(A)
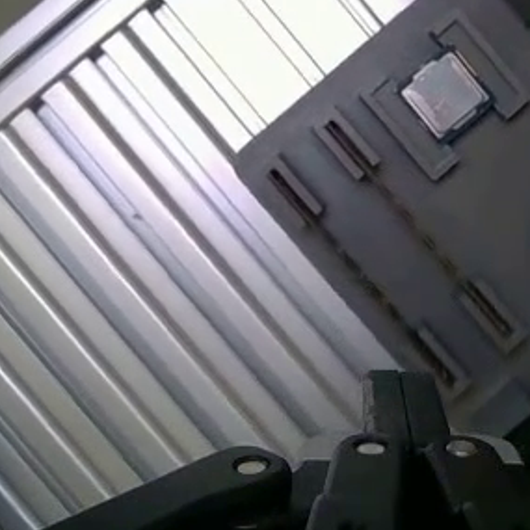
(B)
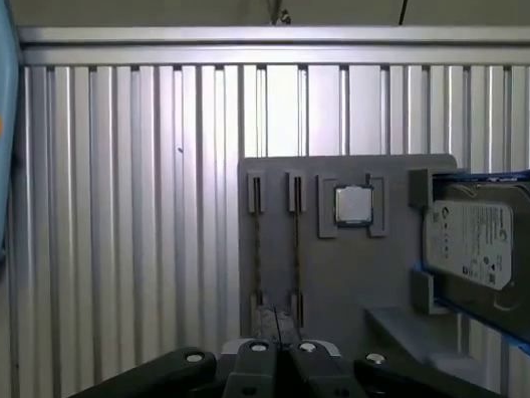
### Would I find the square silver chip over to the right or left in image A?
right

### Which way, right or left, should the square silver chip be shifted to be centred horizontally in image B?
left

